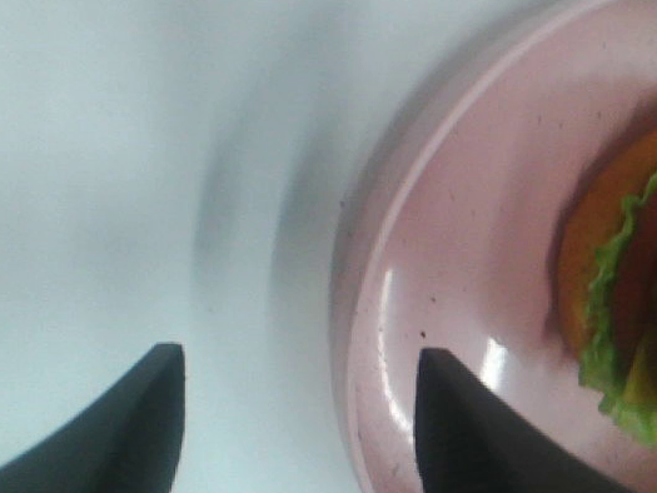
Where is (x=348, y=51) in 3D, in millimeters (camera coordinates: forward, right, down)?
(170, 5, -53)

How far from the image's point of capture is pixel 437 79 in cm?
18.5

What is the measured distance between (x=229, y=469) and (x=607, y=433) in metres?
0.140

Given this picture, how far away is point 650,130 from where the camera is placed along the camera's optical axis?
0.212 metres

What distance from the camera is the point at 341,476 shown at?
0.706ft

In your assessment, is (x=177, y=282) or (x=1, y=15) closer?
(x=1, y=15)

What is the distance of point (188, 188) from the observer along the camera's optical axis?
16.1 centimetres

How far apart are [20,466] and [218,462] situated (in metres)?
0.124

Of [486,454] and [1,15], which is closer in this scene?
[486,454]

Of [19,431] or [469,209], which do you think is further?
[469,209]

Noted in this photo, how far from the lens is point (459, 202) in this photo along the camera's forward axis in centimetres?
19.3

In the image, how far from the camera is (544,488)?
76 mm

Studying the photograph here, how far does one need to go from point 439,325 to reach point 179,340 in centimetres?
8.5

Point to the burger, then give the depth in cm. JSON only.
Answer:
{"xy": [647, 290], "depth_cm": 17.8}

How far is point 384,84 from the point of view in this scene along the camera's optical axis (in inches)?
6.99

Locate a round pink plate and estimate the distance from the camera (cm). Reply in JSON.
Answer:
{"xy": [471, 214], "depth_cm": 19.7}

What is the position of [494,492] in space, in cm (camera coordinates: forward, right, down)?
(8.6, 2.2, 3.3)

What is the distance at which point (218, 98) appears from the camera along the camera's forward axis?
0.516 ft

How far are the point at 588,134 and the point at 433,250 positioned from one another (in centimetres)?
6.6
